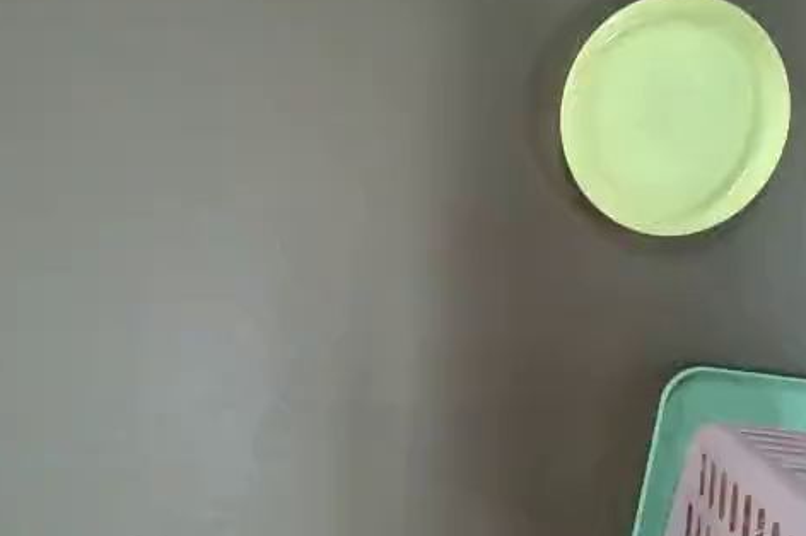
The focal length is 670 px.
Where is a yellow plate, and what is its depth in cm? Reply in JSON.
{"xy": [675, 110], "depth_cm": 53.4}
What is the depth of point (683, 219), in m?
0.54
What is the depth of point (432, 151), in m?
0.54
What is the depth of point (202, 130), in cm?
52.5
